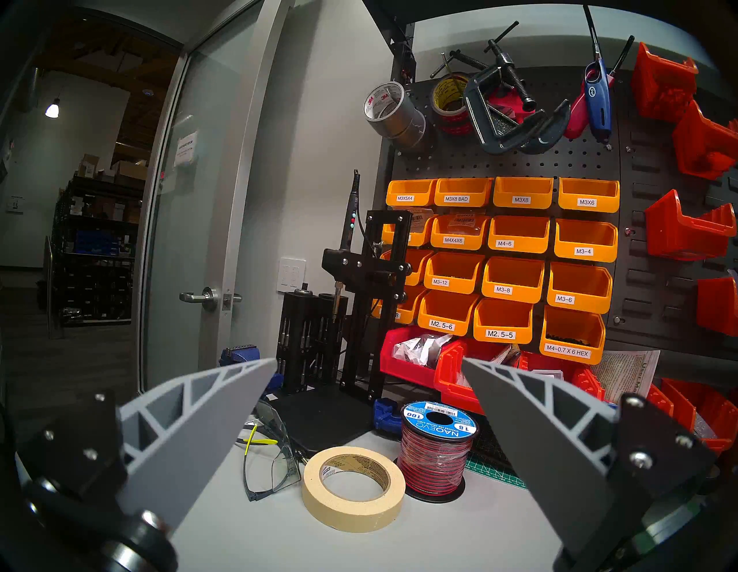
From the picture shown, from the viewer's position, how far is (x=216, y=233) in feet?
3.046

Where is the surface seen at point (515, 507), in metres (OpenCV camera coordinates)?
(0.177, 0.266, 0.289)

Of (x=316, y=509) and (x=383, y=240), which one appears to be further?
(x=383, y=240)

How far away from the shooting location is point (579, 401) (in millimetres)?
64

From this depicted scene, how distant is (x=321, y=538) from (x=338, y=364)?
40.7 cm

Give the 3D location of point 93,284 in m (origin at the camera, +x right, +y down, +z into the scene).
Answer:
(-3.293, -0.029, 2.790)

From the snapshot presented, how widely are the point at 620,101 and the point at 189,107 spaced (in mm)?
1728

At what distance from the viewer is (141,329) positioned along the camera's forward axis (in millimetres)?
1406

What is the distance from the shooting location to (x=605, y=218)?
1.373ft

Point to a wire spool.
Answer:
(437, 451)

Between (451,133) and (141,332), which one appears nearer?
(451,133)

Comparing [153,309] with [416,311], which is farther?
[153,309]

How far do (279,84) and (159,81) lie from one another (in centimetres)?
416.4

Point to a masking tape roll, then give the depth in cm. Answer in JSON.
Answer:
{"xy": [353, 487], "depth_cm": 30.8}

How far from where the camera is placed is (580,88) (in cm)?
43.2

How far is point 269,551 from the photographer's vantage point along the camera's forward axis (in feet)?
0.666

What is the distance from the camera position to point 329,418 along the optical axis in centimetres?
43.7

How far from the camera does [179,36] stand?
4.163ft

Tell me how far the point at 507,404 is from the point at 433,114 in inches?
23.98
